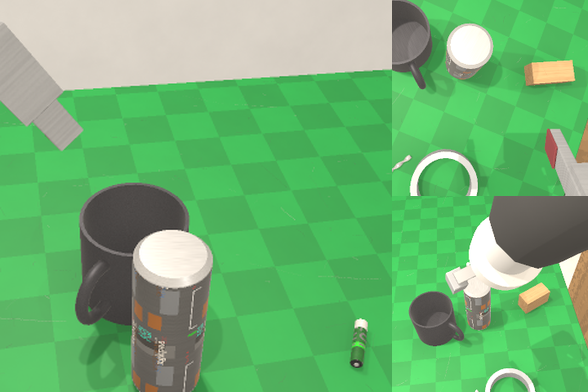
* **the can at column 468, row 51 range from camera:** 30 centimeters
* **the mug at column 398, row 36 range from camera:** 41 centimeters
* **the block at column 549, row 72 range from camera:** 42 centimeters
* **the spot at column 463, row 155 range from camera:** 43 centimeters
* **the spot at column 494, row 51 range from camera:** 44 centimeters
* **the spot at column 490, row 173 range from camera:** 44 centimeters
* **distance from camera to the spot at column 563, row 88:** 46 centimeters
